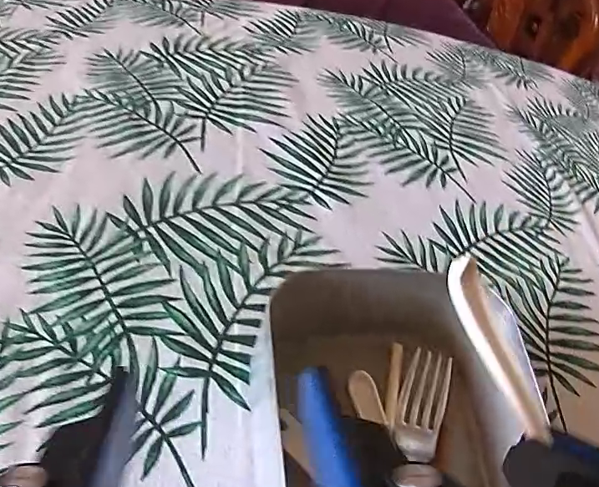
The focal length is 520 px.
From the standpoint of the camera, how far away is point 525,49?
884mm

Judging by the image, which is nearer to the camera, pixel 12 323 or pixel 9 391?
pixel 9 391

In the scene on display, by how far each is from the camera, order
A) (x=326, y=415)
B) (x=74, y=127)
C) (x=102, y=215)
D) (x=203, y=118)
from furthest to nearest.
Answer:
(x=203, y=118)
(x=74, y=127)
(x=102, y=215)
(x=326, y=415)

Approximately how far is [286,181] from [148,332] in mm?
146

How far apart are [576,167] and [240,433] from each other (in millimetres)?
429

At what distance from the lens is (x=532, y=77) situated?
60.1cm

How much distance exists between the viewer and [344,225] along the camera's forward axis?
325mm

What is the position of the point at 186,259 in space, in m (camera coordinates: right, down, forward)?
(-0.062, 0.009, 0.277)

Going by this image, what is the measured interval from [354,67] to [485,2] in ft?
2.424

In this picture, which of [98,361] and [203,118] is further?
[203,118]

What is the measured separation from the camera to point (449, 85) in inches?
20.02

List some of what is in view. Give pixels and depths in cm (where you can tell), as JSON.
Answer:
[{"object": "metal fork", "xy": [423, 407], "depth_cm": 24.5}, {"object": "spoon", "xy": [490, 344]}, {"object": "grey tray", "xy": [357, 290], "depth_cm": 23.6}]

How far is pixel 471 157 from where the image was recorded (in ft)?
1.375

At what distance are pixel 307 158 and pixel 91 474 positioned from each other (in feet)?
0.991

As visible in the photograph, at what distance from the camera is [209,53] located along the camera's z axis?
1.447ft

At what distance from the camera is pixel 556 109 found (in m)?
0.552

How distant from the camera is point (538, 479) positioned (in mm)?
130

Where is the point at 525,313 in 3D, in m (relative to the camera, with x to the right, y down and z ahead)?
(0.149, 0.044, 0.311)
